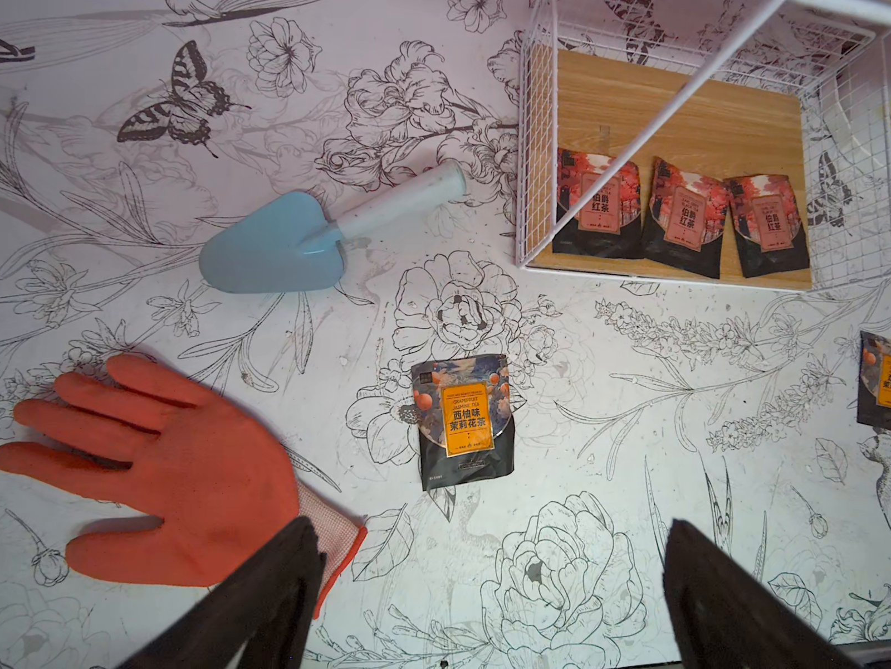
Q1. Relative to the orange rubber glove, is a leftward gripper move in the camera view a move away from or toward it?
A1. Toward

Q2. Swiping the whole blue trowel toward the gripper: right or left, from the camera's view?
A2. Right

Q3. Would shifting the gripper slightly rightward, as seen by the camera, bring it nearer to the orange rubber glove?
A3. No

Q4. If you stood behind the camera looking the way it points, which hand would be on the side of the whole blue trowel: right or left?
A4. Left

